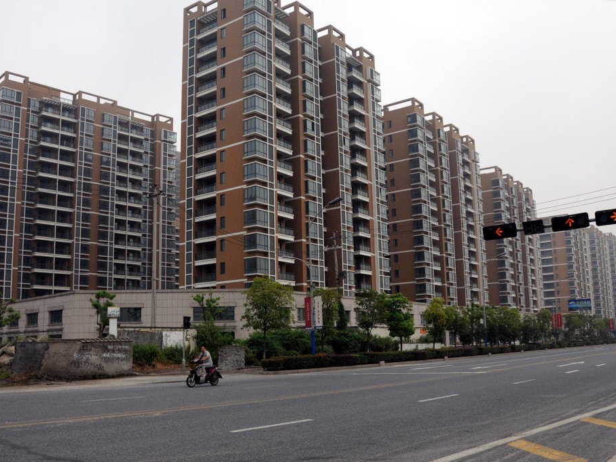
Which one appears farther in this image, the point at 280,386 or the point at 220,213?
the point at 220,213

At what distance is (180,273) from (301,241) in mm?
14922

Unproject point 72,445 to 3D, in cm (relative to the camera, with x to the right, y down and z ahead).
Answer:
(-365, 332, 912)

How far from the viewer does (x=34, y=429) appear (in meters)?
10.7

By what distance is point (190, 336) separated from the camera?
1698 inches

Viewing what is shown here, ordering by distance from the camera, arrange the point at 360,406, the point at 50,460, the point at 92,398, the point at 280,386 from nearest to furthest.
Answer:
the point at 50,460, the point at 360,406, the point at 92,398, the point at 280,386

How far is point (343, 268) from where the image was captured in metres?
75.4

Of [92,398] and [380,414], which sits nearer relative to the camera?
[380,414]

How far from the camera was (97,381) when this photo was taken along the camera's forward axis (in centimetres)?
2870

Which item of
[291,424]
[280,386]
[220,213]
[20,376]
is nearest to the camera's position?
[291,424]

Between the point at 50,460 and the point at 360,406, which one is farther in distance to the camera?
the point at 360,406

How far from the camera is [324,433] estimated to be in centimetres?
1024

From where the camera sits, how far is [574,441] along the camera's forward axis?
9602 mm

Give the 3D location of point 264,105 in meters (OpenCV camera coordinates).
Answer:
(-5.04, -14.52, 68.18)

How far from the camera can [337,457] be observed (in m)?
8.29

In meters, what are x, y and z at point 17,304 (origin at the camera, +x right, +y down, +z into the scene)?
(-32.86, 8.27, 66.63)

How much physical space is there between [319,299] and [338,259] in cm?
3296

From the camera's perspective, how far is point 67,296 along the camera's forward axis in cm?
5705

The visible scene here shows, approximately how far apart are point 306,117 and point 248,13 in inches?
561

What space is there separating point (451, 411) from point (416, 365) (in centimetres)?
3060

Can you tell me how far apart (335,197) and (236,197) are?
50.5 feet

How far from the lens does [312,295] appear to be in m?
40.8

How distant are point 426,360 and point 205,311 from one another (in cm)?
1967
